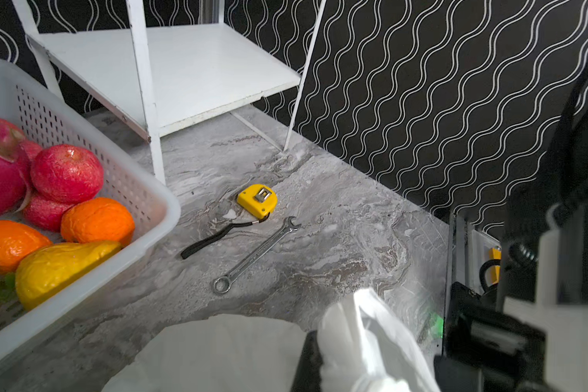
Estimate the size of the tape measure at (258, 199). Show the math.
Real span ≈ 5.9 cm
Edge pixels: (247, 188), (271, 212)
Apparent span = √((271 - 247)² + (212 - 188)²) = 34 px
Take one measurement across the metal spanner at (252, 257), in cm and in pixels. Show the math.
Real span ≈ 15.9 cm
Edge pixels: (215, 290), (292, 223)
Apparent span = √((292 - 215)² + (290 - 223)²) = 102 px
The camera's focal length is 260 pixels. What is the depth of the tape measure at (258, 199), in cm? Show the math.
Depth = focal length × real span / apparent span = 260 × 5.9 / 34 = 45.1 cm
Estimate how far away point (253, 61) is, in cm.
44.5
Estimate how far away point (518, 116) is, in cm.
48.6
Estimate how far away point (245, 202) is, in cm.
43.8
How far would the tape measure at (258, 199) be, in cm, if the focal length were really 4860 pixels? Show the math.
Depth = focal length × real span / apparent span = 4860 × 5.9 / 34 = 843.4 cm
